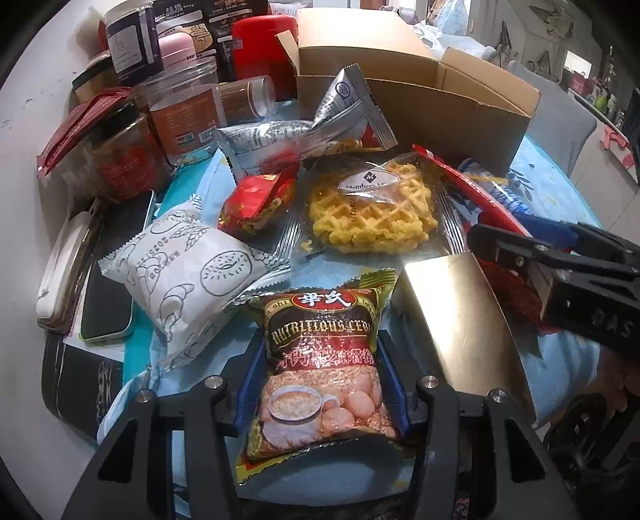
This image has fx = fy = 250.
Camera distance of the phone at <108, 303> in millimeters? Roughly is fine.

Roughly 134 mm from the viewpoint.

State how much farther from the camera the white bread packet at <187, 271> is than the brown cereal packet at <320, 360>. I need it in millimeters. Roughly is fine.

The white bread packet at <187, 271> is farther by 21 mm.

Distance of the waffle packet at <372, 216> from the lens in millimeters? Roughly is fine.

About 142 mm.

Depth reading at the gold box at <459, 320> in millimeters? Roughly is fine.

I'd estimate 94 mm.

What's the distance from my viewpoint to the point at <384, 205> in millimeters? Roughly is fine.

It's 141 mm away.

